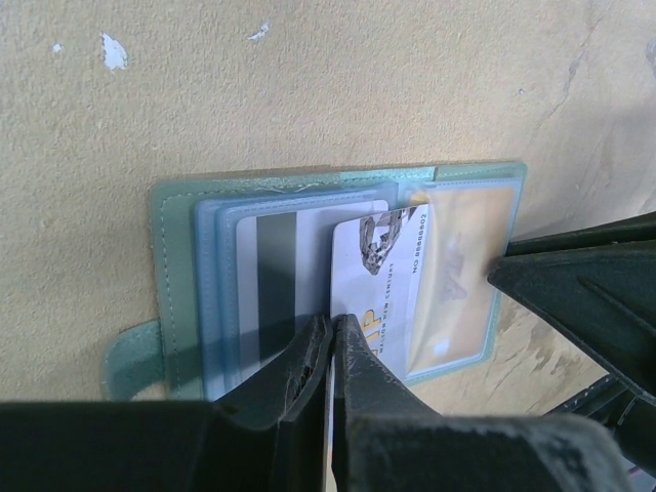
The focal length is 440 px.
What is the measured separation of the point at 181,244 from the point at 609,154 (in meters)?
0.233

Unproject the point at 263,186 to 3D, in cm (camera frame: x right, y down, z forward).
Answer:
(-1.9, -1.8, 13.5)

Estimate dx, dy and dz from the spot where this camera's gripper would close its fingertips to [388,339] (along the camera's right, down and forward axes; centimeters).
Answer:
(2.3, 1.2, 3.1)

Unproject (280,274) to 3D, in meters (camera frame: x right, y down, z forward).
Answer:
(-0.016, 0.009, 0.148)

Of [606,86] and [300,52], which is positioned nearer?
[300,52]

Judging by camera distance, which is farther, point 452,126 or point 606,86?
point 606,86

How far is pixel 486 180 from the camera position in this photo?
0.610 feet

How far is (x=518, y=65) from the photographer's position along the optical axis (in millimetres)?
174

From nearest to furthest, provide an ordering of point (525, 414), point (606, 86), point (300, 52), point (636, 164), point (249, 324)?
point (300, 52) < point (249, 324) < point (606, 86) < point (636, 164) < point (525, 414)

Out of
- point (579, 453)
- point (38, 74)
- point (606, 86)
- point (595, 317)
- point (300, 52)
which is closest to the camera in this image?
point (579, 453)

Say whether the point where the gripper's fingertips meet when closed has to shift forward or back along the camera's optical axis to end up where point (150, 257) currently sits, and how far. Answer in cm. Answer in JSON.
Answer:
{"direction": "back", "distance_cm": 2.3}

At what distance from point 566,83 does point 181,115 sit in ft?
0.561

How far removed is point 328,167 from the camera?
14.5cm

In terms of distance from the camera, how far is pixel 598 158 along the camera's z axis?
23.0 centimetres

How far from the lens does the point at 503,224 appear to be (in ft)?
0.664

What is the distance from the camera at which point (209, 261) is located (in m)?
0.133

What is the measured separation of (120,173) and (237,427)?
0.093 m

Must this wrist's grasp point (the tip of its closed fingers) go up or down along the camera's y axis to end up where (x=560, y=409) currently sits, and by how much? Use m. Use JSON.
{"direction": "down", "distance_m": 0.099}

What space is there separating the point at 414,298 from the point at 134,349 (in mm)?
105

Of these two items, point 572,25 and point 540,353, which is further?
point 540,353

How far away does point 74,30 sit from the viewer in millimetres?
100

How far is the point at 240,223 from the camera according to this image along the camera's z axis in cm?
13.3

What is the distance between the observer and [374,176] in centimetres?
15.3

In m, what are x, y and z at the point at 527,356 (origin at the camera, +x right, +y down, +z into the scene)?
(0.125, 0.069, 0.266)

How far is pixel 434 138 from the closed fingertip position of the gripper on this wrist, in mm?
78

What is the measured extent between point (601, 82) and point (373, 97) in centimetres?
14.0

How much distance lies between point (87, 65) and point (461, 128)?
0.126 meters
